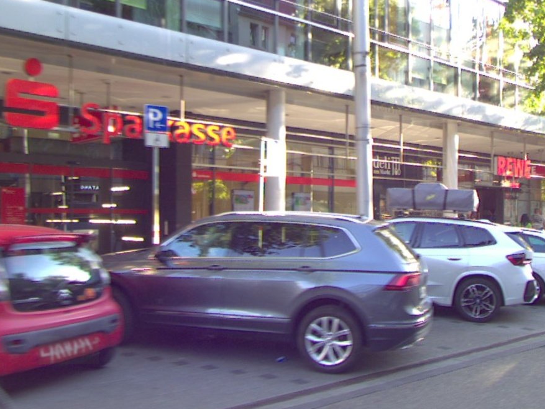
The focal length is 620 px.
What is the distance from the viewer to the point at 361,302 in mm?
6446

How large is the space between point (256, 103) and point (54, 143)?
4.84 meters

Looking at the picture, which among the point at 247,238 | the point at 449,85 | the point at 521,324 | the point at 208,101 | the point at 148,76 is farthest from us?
the point at 449,85

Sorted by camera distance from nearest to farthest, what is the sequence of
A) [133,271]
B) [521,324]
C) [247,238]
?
[247,238]
[133,271]
[521,324]

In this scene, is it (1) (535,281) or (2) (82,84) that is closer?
(1) (535,281)

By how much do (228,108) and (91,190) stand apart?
19.2ft

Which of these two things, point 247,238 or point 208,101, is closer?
point 247,238

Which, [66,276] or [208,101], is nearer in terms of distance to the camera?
[66,276]

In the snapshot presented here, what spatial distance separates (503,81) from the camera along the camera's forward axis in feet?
59.0

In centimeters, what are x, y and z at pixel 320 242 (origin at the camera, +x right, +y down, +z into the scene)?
(53, 40, 676)

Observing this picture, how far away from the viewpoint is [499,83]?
17.8 meters

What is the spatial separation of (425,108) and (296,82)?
4.33 meters

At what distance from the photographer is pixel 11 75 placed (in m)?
11.2

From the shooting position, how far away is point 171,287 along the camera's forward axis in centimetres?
716

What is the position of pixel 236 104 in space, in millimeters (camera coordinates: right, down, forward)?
(-823, -2194, 14156)

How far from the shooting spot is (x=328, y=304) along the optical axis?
6.66m

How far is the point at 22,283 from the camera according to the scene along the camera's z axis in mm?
5491

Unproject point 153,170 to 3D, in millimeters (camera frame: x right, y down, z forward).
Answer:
(-2945, -815, 15328)

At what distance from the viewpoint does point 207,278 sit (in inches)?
276

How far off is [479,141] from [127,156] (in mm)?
11825

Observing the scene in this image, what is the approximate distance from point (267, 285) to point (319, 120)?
1028 centimetres

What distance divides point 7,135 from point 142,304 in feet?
27.5

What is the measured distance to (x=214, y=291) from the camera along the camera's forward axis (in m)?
6.99
